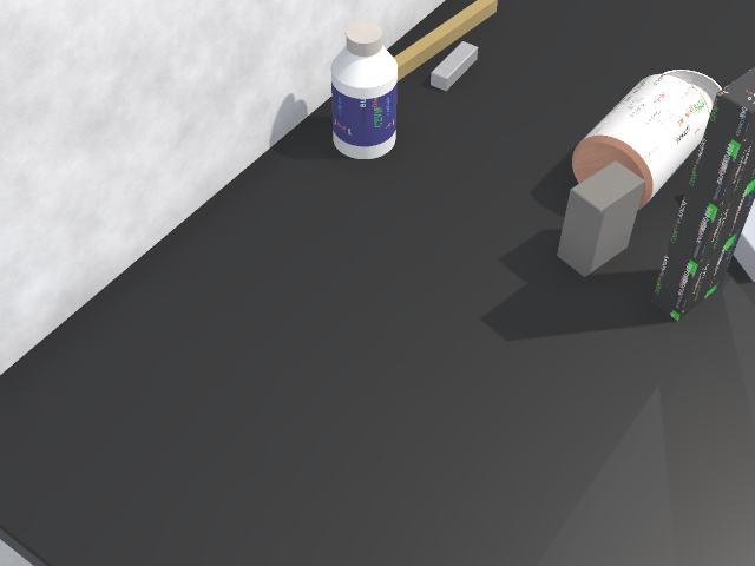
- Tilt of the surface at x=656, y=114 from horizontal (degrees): 12
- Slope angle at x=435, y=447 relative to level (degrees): 0
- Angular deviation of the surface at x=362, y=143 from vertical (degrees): 1
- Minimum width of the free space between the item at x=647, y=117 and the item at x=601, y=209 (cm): 2.0
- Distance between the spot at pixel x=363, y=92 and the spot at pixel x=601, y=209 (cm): 22.4
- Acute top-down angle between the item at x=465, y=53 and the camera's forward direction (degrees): 33
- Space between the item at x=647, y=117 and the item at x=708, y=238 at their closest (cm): 5.7
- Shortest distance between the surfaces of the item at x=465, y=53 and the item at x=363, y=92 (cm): 7.0
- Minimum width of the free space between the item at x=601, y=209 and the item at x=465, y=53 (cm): 21.3
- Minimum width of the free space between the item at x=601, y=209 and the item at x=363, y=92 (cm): 18.4
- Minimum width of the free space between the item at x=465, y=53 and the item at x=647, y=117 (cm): 15.8
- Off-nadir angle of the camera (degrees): 41
